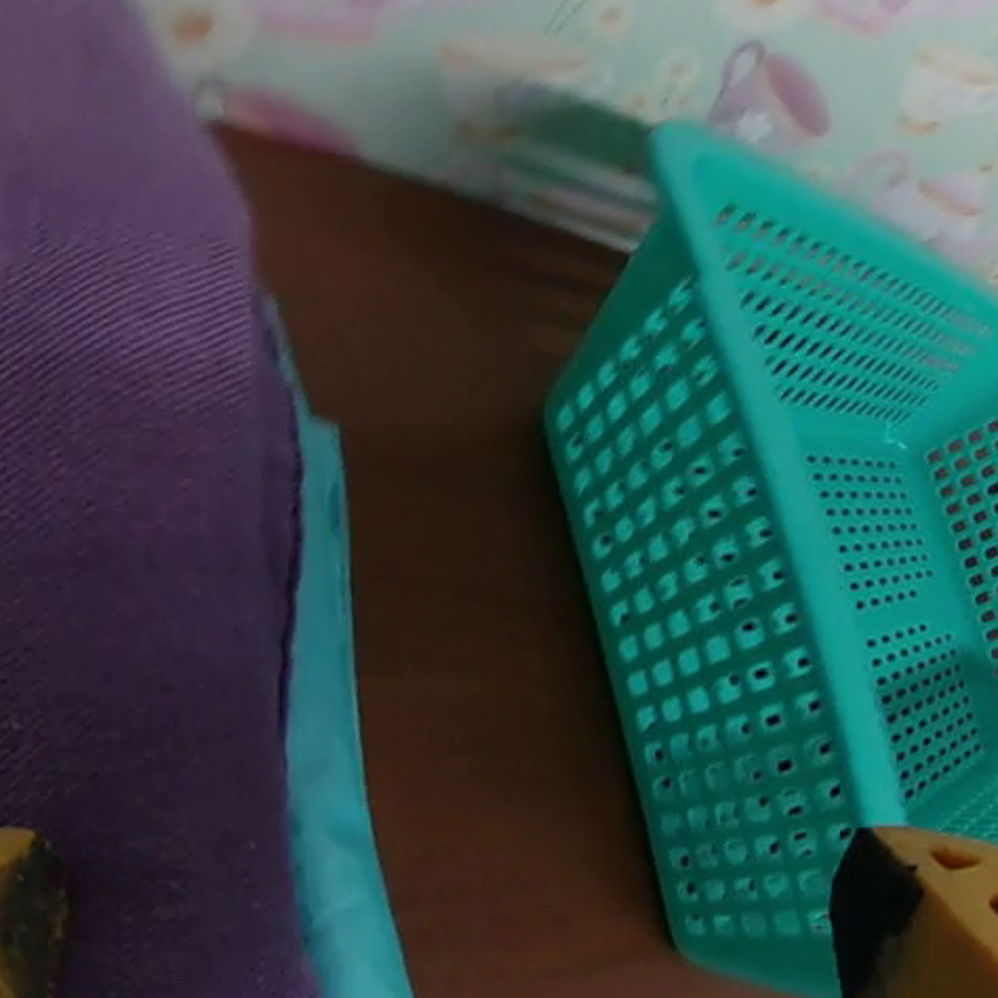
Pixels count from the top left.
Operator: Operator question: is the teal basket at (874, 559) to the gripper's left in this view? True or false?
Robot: False.
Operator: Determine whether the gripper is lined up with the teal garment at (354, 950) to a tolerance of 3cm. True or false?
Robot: False.
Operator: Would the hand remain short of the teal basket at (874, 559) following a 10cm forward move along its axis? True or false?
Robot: True.
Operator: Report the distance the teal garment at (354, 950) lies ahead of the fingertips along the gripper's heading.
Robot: About 2.4cm.
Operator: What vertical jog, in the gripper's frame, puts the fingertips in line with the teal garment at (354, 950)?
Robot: 5.9cm down.
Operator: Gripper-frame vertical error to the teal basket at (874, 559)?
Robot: 14.0cm down.
